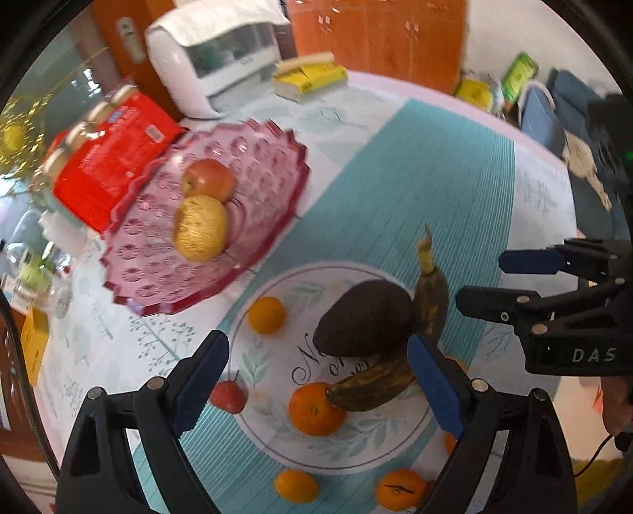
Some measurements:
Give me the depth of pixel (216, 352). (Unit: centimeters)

9.7 cm.

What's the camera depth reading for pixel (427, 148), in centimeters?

30.7 cm.

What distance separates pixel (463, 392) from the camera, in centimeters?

6.2 cm.

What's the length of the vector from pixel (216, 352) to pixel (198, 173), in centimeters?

23.9 cm.

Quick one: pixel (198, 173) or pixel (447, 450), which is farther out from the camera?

Pixel (198, 173).

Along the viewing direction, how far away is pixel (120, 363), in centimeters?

22.1 cm.

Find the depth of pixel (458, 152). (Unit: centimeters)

29.8 cm.

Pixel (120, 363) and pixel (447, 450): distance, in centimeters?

37.9 cm.

